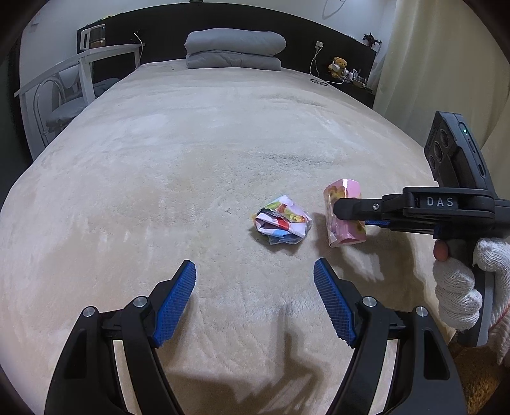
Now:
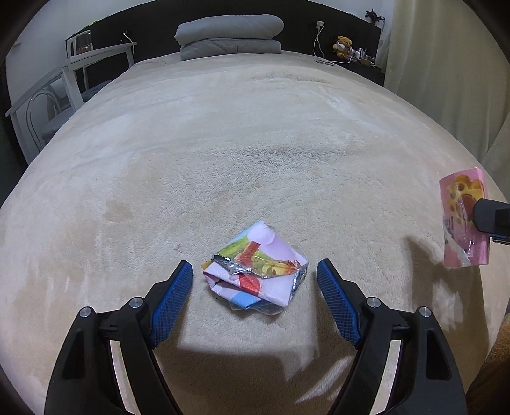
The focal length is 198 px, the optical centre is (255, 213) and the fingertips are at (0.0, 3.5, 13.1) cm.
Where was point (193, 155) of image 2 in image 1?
[234, 153]
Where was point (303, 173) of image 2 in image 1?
[305, 173]
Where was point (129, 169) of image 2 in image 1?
[185, 156]
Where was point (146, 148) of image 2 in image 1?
[194, 143]
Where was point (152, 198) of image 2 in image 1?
[207, 178]
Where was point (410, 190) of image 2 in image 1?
[379, 189]
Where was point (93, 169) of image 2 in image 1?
[146, 152]
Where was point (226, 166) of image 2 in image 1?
[257, 163]
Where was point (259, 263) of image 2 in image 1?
[288, 213]
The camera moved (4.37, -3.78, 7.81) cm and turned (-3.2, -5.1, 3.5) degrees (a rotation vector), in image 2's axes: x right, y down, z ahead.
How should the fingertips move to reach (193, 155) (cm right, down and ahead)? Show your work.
In image 1: (234, 153)
Lens distortion: small
With the camera's turn undone = (234, 153) rotated by (3.2, 5.1, -3.5) degrees = (247, 142)
Shift in x = 247 - 193 = 54 px
Pixels from centre = 247 - 255 = -8 px
Depth = (focal length · move right - pixels from centre · move ahead) / shift = (198 · 4.37 - (-8) · 7.81) / 54 = (865.26 - (-62.48)) / 54 = 927.74 / 54 = 17.2 cm
Right of the camera ≈ -5.9 cm
Down from the camera ≈ -5.3 cm
From the fingertips = (right, down, depth) - fingertips = (-5.9, -5.3, 17.2) - (0.0, 3.5, 13.1) = (-5.9, -8.8, 4.1) cm
Between the fingers? no
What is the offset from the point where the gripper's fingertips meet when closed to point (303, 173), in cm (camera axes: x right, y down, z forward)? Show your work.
In image 1: (305, 173)
Lens distortion: small
With the camera's turn undone = (305, 173) rotated by (3.2, 5.1, -3.5) degrees = (322, 156)
Shift in x = 322 - 303 = 19 px
Pixels from centre = 322 - 255 = 67 px
Depth = (focal length · move right - pixels from centre · move ahead) / shift = (198 · 4.37 - 67 · 7.81) / 19 = (865.26 - 523.27) / 19 = 341.99 / 19 = 18.0 cm
Right of the camera ≈ 4.5 cm
Down from the camera ≈ -3.8 cm
From the fingertips = (right, down, depth) - fingertips = (4.5, -3.8, 18.0) - (0.0, 3.5, 13.1) = (4.5, -7.3, 4.9) cm
Between the fingers? no
